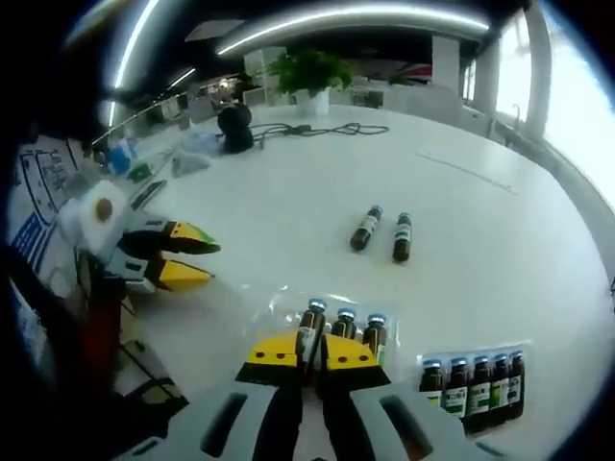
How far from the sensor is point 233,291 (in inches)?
7.44

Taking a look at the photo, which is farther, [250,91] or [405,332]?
[250,91]

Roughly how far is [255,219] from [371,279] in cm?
17.3

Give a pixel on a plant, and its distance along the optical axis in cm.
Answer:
(306,75), 59.4 cm

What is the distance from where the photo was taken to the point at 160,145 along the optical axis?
82.0 centimetres

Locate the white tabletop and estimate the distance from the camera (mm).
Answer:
[288, 192], 314 mm

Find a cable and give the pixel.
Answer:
(304, 129)

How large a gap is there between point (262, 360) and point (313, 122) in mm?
756

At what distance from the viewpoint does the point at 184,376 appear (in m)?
0.12

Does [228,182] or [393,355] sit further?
[228,182]

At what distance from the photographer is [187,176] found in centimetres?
42.5

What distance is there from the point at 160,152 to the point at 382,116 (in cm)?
102.4

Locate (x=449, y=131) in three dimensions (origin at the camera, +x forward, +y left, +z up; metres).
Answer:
(0.631, -0.541, 0.434)

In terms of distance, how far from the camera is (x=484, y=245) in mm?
206

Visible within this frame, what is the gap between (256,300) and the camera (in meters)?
0.18

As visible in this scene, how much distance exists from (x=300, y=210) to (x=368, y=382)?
238 mm

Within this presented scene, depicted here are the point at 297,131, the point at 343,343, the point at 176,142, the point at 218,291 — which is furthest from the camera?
the point at 176,142

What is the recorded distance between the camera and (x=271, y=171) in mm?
376

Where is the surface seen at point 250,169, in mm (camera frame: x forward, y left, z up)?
(396, 144, 140)

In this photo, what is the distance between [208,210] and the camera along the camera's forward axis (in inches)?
11.73
